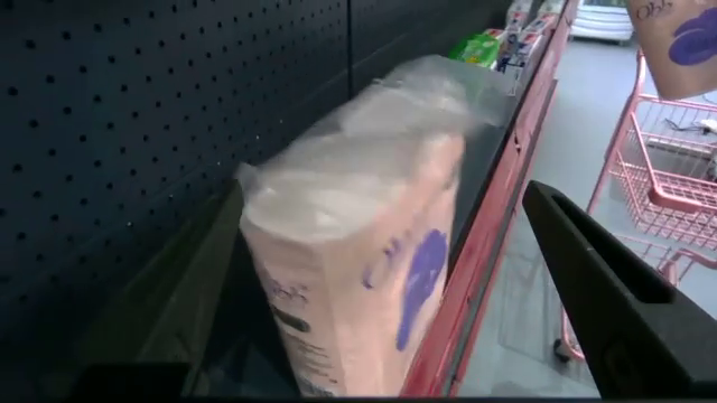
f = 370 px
From the viewpoint of this shot, is point (39, 278) under 710 millimeters away?
=> Yes.
What's the distance to point (64, 91) from the camera position?
=> 292 millimeters.
What's the depth of point (267, 128) in this frame?
=> 490 millimeters.
Between point (309, 83) and point (268, 31), which is further from where the shot was taken?
=> Point (309, 83).
Compute the depth of point (356, 88) in camera coordinates.
=> 662 millimeters.
Check whether the distance from the camera to point (514, 290) exceeds 700 millimeters.
=> Yes.
